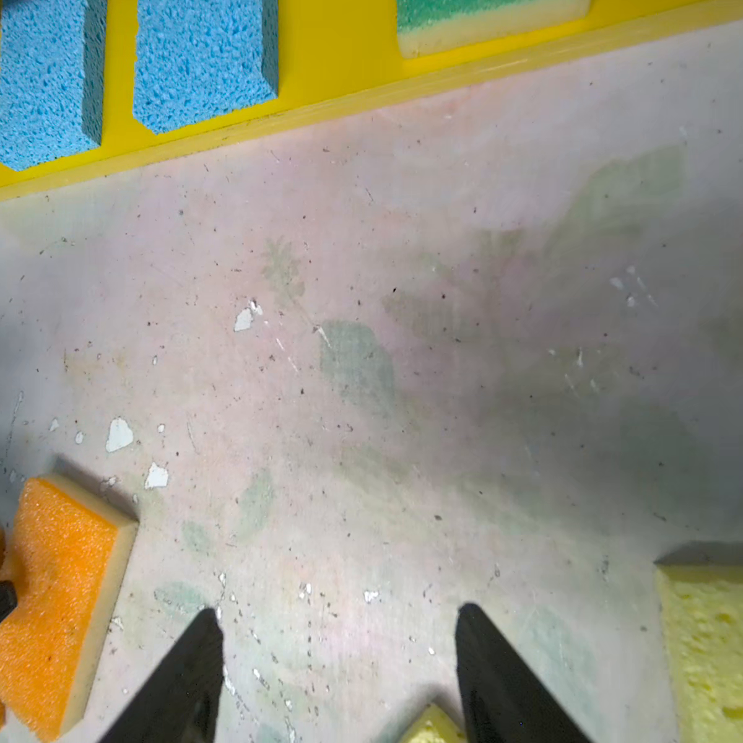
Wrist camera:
In 'from the camera, the low green sponge seen at (x=436, y=24) is on the ___ of the orange sponge seen at (x=72, y=535)', which option is correct, left or right? -> Right.
If a vertical line through the gripper splits the frame and I delete the piece lacking the low green sponge seen at (x=436, y=24), is it the right or left piece that gets deleted? -> Left.
Which side of the orange sponge seen at (x=72, y=535) is its far side from the gripper, left or right, as the camera sees it? -> Left.
After turning the picture upside down, would the low green sponge seen at (x=436, y=24) end up nearer the bottom edge than the orange sponge seen at (x=72, y=535)? -> Yes.
